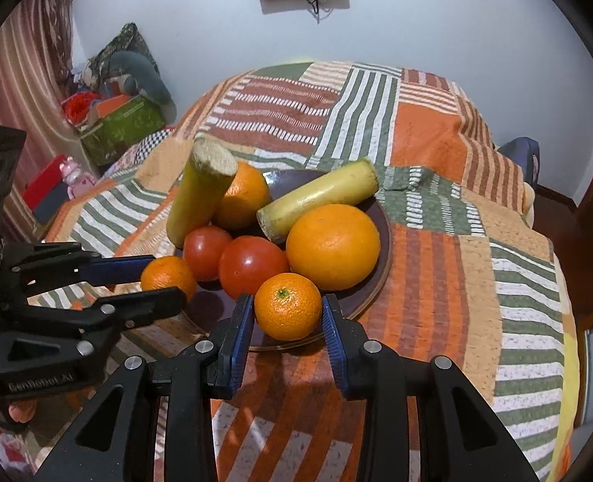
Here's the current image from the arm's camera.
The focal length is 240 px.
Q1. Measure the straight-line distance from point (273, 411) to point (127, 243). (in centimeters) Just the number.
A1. 25.8

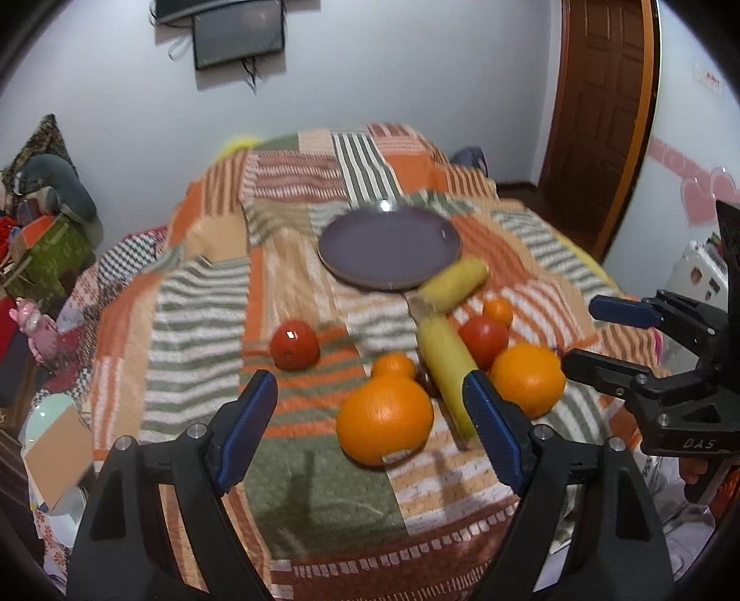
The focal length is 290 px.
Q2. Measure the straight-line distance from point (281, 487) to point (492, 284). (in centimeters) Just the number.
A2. 30.6

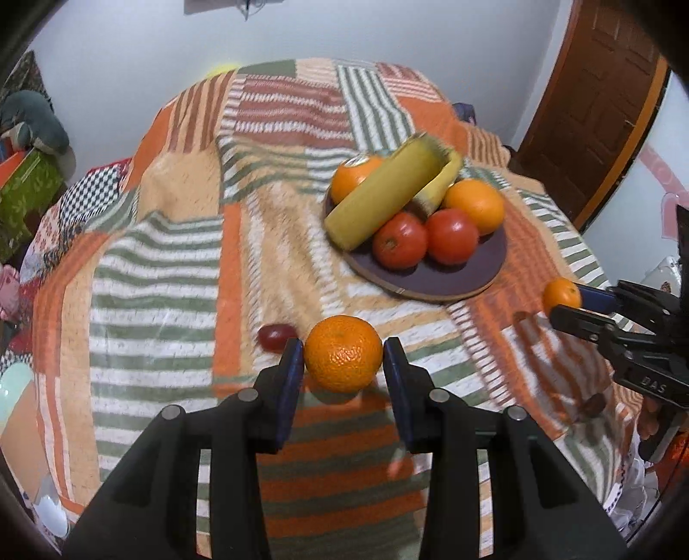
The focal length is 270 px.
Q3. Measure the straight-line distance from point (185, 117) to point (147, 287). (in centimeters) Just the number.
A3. 28.7

